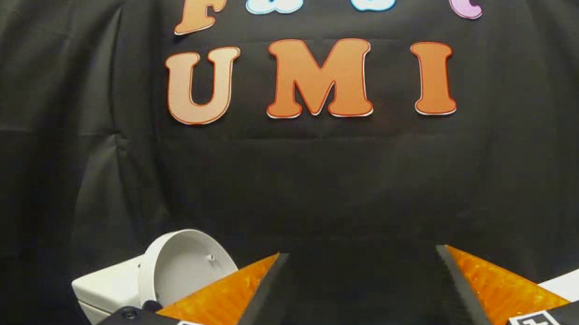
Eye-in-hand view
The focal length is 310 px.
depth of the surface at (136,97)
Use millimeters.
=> 1181 mm
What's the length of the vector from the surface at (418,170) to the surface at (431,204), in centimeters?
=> 15.1 cm
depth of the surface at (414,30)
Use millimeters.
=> 1002 mm
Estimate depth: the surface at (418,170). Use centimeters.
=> 99.1 cm
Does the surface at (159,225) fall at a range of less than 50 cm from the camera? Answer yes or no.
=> no
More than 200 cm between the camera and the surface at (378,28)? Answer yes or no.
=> no
